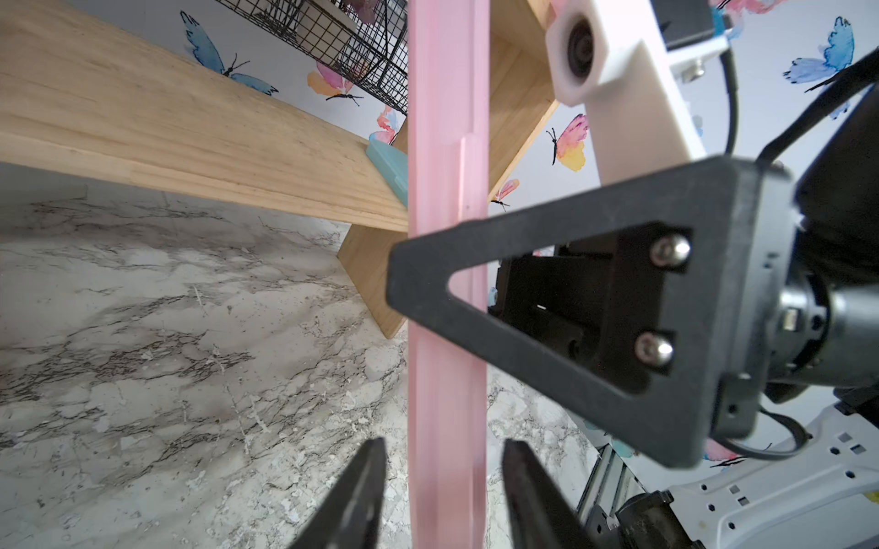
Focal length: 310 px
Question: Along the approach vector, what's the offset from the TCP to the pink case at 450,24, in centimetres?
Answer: 3.6

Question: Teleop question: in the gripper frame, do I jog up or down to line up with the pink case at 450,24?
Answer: up

